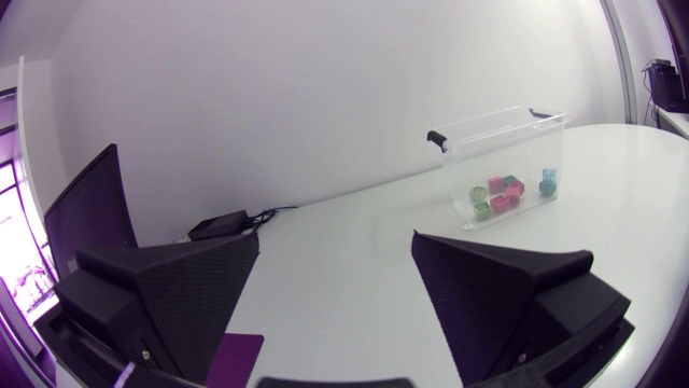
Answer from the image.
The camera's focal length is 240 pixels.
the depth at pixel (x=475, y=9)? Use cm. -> 58.7 cm
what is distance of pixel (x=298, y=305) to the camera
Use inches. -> 15.0 in
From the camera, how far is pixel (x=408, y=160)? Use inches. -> 30.9 in
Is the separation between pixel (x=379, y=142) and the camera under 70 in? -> Yes
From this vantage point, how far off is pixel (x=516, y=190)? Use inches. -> 14.2 in
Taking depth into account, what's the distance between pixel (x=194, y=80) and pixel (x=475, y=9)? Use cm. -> 105.7 cm
